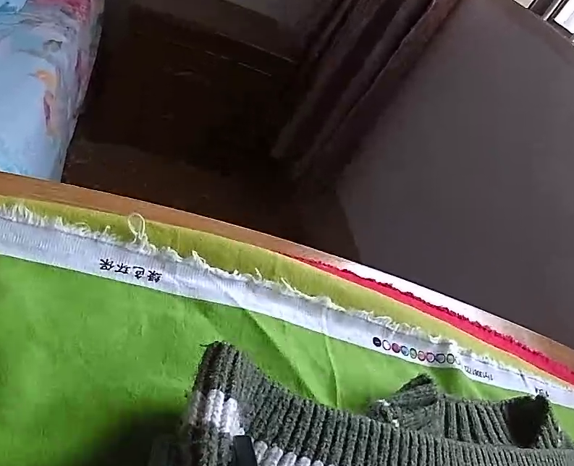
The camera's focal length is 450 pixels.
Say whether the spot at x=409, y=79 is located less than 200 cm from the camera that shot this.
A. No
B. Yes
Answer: B
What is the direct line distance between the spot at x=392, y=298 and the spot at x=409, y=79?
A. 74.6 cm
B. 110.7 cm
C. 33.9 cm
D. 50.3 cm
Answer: B
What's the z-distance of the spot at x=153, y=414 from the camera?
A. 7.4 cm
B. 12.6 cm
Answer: B
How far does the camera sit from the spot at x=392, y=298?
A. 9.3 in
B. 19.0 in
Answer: A
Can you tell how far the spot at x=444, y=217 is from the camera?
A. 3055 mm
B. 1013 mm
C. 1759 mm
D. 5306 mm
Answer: B
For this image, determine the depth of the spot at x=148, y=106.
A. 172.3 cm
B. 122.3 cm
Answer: B
